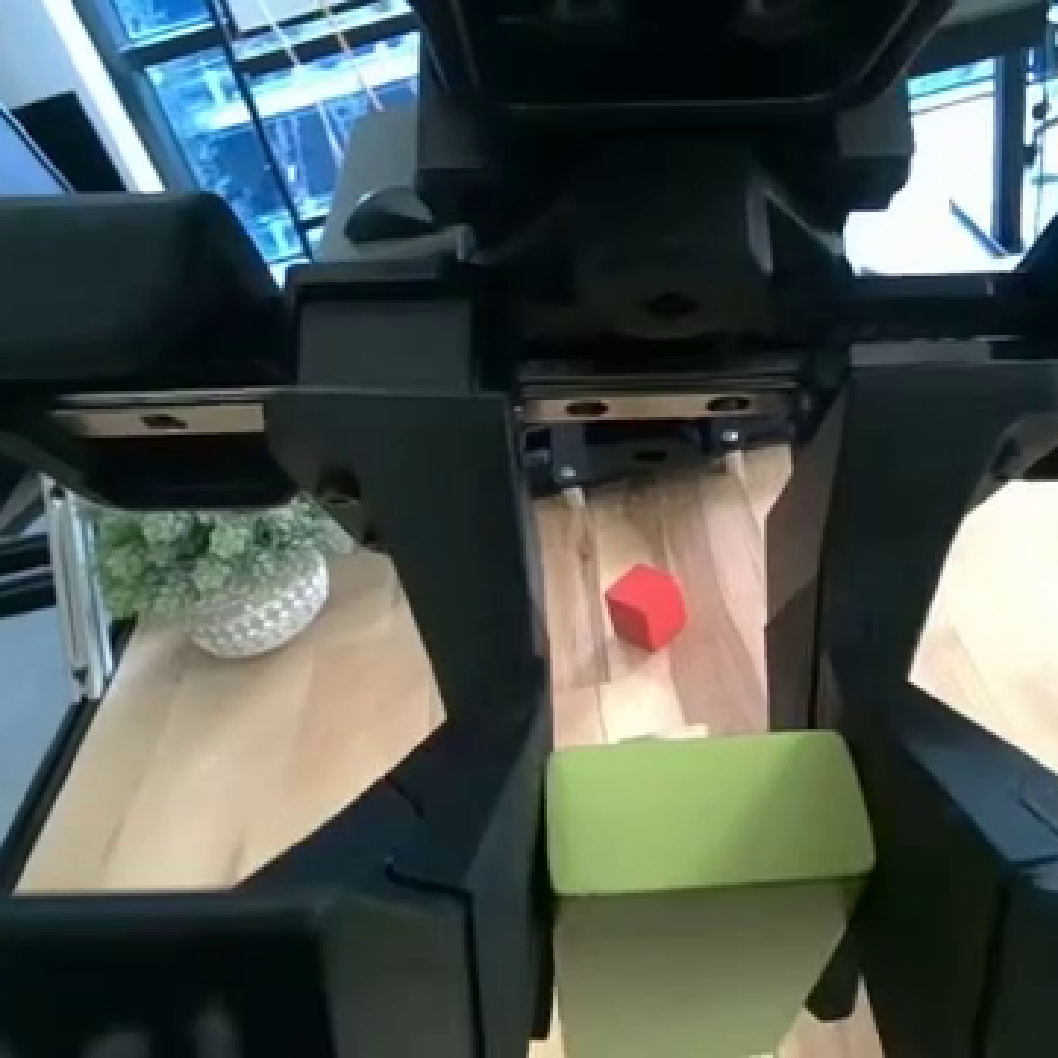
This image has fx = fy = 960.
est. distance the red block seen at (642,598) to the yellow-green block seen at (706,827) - 0.430 m.
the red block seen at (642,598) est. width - 0.043 m.
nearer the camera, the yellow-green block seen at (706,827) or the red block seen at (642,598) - The yellow-green block.
